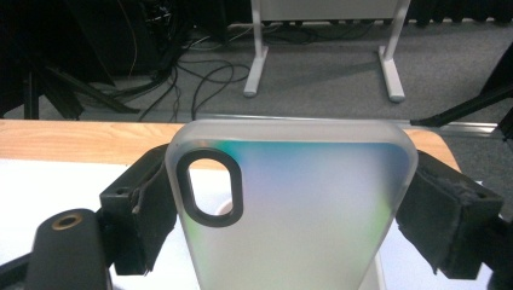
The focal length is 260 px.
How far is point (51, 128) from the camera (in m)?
0.418
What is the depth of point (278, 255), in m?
0.087
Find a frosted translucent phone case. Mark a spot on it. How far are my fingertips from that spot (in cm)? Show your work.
Where the fingertips would meet: pixel (276, 159), depth: about 11.2 cm
Frosted translucent phone case: pixel (321, 172), depth: about 6.9 cm
Forward = object depth - fingertip depth = 6.9 - 11.2 = -4.3 cm
Right of the fingertips: about 0.8 cm
Down from the fingertips: about 0.1 cm
Straight-line distance = sqrt(forward^2 + right^2 + down^2) = sqrt((-4.3)^2 + 0.8^2 + 0.1^2) = 4.4 cm
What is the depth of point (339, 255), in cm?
8.7
